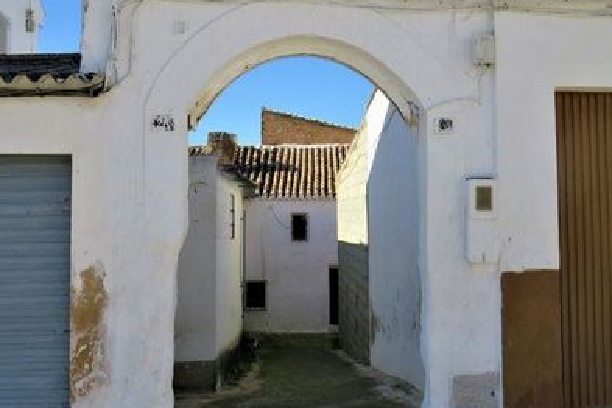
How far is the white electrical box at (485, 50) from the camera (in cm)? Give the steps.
Opposite edges: (484, 33), (483, 67)
Real size ~ 31.9 cm
Size in the image = sqrt((484 - 483)**2 + (67 - 33)**2) = 34 px
Focal length ~ 770 px
Depth = focal length * real size / size in the image = 770 * 31.9 / 34 = 722.4 cm
